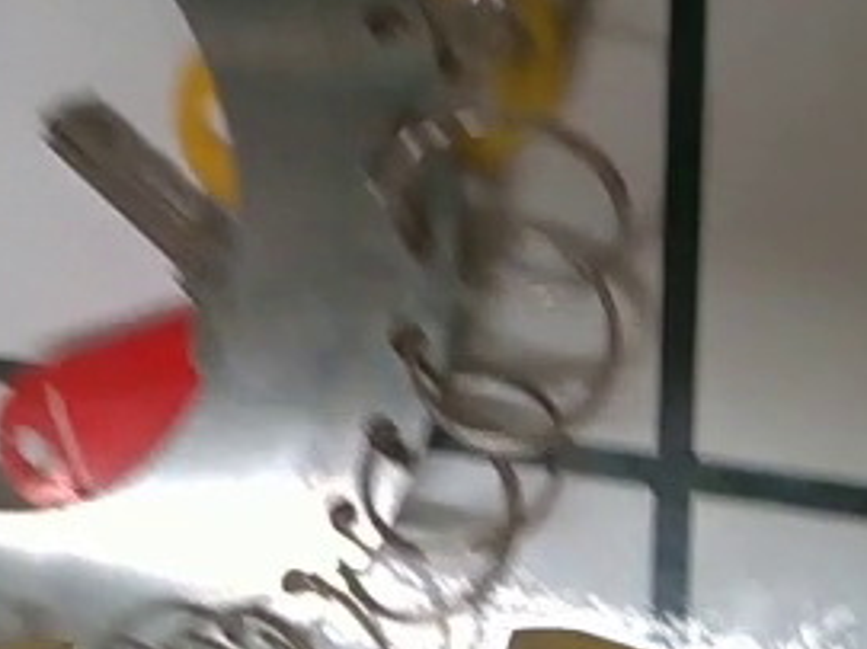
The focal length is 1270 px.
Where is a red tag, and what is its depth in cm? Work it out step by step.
Position in the image: (84, 414)
Opposite edges: (80, 350), (130, 475)
Span in pixels = sqrt((130 - 80)^2 + (475 - 350)^2) = 135 px
True span ≈ 1.8 cm
Depth = focal length * true span / span in pixels = 1270 * 1.8 / 135 = 16.9 cm
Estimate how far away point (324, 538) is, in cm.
15.2
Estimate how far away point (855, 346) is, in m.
0.119
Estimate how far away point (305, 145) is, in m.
0.145
